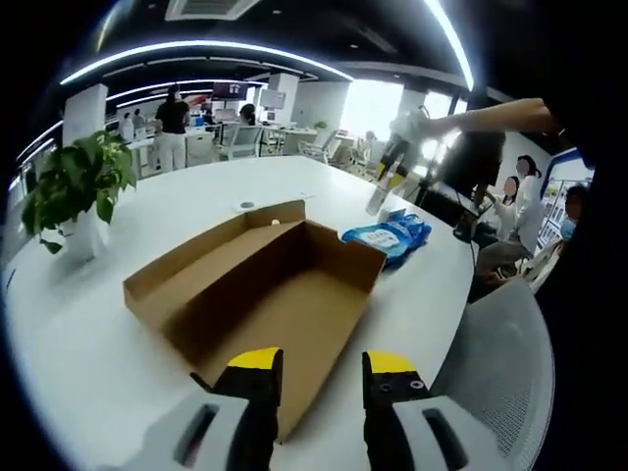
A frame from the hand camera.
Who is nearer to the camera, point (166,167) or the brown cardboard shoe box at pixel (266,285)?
The brown cardboard shoe box at pixel (266,285) is closest.
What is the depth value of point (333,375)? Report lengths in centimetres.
Maybe 23.4 centimetres.
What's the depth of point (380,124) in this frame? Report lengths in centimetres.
Its depth is about 361.8 centimetres.
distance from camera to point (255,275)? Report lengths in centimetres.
Roughly 28.7 centimetres from the viewpoint.
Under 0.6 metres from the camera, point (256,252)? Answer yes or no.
yes
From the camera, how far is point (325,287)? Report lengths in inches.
13.9 inches, roughly.
